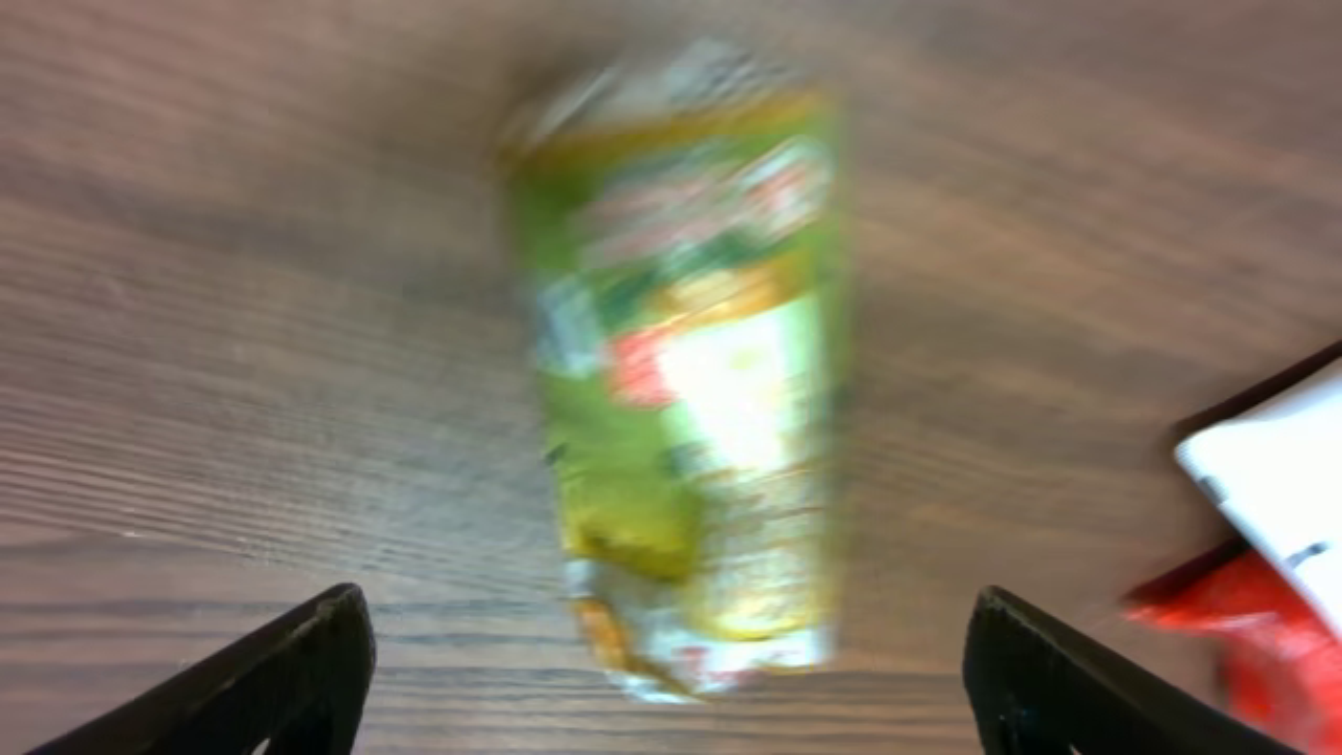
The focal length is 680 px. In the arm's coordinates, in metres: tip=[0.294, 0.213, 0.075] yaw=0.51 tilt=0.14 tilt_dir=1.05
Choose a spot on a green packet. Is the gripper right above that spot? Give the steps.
Green packet: at (674, 160)
Going straight down, the gripper lands at: (627, 399)
Error right in the image ~ 0.012 m
Error up in the image ~ 0.058 m
Image right, in the arm's axes = (cos(yaw), sin(yaw)) = (cos(0.51), sin(0.51)) = (0.873, 0.488)
Image up, in the arm's axes = (-sin(yaw), cos(yaw)) = (-0.488, 0.873)
Move = error right * image right + error up * image up = 0.012 * (0.873, 0.488) + 0.058 * (-0.488, 0.873) = (-0.018, 0.056) m
Goal = tip + move = (0.294, 0.213) + (-0.018, 0.056) = (0.276, 0.269) m
Length of the move = sqrt((-0.018)**2 + 0.056**2) = 0.059 m
Lined up (within 0.02 m)? 0.059 >= 0.02, so no
